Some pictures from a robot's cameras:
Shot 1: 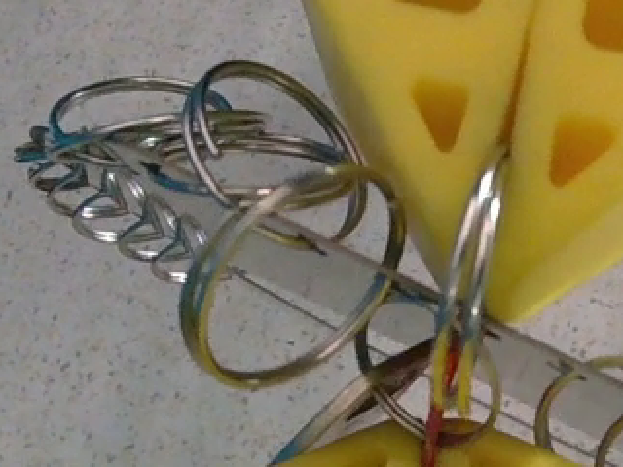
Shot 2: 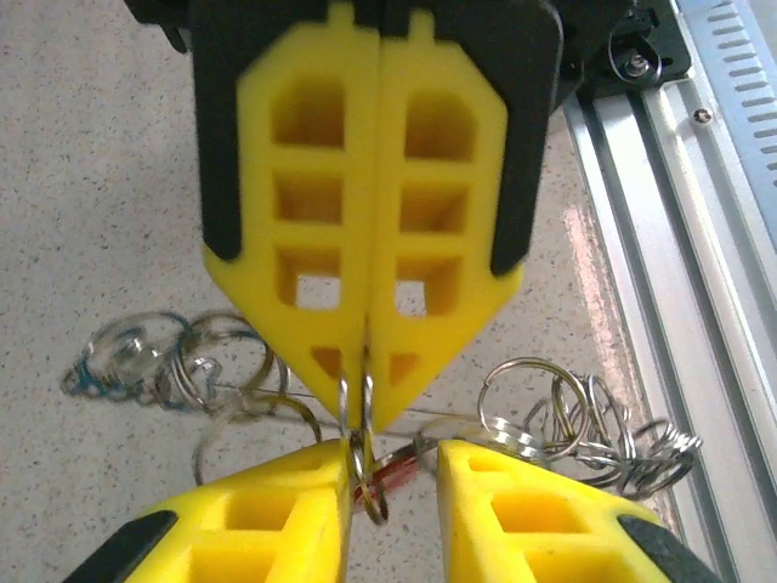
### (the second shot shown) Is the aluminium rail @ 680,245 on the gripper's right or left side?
To center on the aluminium rail @ 680,245, the arm must translate right.

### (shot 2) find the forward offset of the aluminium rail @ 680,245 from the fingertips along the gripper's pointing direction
Only counting the approach direction, the aluminium rail @ 680,245 is forward of the fingertip plane by 18.9 centimeters.

